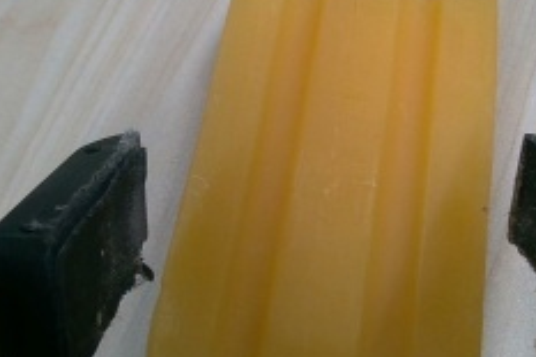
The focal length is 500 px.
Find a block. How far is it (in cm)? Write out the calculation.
Location: (339, 190)
Endpoints: (186, 182), (489, 202)
Size in pixels = √((489 − 186)² + (202 − 182)²) = 304 px
Real size ≈ 6.9 cm
Distance = focal length × real size / size in pixels = 500 × 6.9 / 304 = 11.3 cm
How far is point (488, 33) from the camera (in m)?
0.126
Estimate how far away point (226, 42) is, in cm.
12.9
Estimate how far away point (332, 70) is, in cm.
12.4
